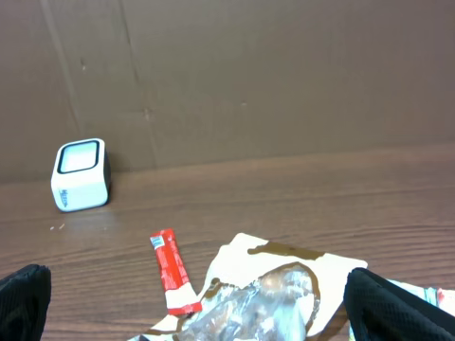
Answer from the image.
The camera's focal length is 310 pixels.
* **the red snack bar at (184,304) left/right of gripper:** left
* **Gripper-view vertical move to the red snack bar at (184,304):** down
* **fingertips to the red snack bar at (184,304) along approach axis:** 14.8 cm
